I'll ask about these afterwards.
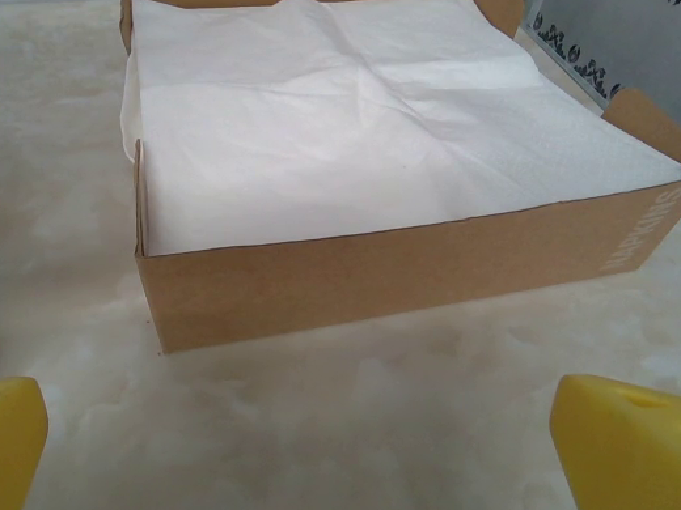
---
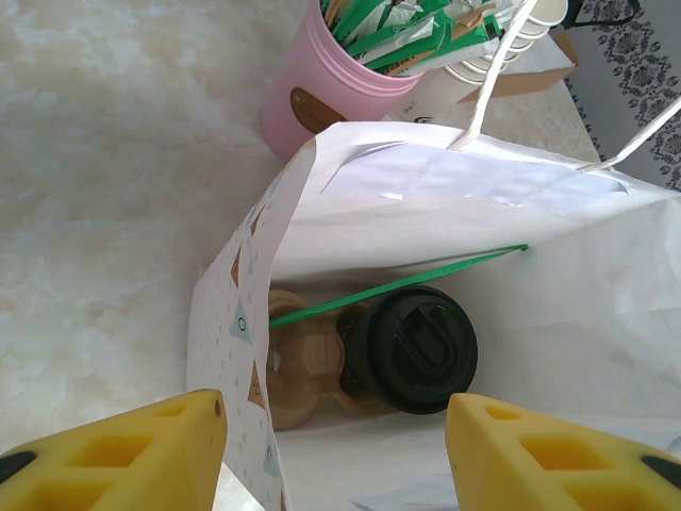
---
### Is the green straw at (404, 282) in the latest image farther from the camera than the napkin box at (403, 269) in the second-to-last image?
Yep.

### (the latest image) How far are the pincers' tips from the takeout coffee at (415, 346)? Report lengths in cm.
19.3cm.

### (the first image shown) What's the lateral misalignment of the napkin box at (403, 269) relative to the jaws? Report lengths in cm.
Right by 3.6cm.

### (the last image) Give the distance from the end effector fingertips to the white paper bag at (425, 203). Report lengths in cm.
13.7cm.

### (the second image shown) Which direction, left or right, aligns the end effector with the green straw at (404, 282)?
Right.

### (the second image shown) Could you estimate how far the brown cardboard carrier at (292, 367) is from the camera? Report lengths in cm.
34.9cm.

